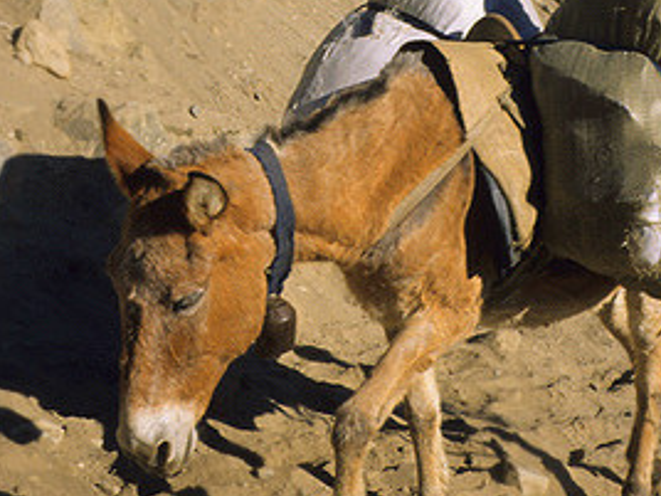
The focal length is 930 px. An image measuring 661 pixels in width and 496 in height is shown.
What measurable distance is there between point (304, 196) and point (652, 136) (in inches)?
53.8

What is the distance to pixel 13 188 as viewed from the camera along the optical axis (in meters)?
5.44

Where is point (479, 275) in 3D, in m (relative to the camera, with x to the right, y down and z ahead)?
(0.64, 0.11, 4.15)

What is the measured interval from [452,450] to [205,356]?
2420 millimetres

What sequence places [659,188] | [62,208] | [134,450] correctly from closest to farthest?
[134,450] → [659,188] → [62,208]

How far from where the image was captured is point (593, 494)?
5300 millimetres

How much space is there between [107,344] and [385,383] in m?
2.13

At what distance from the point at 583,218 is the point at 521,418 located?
237cm

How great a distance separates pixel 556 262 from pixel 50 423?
252cm

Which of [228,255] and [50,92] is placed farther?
[50,92]

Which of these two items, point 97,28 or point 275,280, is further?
point 97,28

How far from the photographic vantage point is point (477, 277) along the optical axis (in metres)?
4.13

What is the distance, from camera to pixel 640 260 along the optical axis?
3797 mm

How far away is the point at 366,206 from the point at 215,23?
4.17 m

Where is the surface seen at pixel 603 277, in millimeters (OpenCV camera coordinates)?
(1278, 132, 4587)

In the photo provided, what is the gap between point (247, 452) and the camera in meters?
4.80

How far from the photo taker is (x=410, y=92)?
385 centimetres

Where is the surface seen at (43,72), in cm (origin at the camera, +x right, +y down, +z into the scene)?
(-188, -115, 590)

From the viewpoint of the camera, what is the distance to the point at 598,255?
3.93 metres

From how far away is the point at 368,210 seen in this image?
12.2ft

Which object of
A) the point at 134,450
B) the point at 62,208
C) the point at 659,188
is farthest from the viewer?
the point at 62,208

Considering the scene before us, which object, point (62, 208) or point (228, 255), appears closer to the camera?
point (228, 255)

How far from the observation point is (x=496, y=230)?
13.3ft
